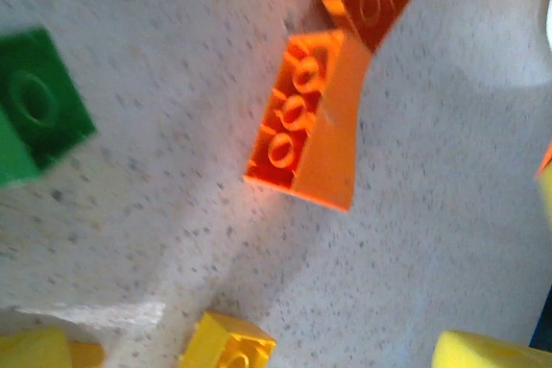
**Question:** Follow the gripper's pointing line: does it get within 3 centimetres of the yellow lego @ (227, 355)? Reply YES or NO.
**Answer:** NO.

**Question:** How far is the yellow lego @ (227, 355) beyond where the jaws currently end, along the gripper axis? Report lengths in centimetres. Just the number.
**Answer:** 4.5

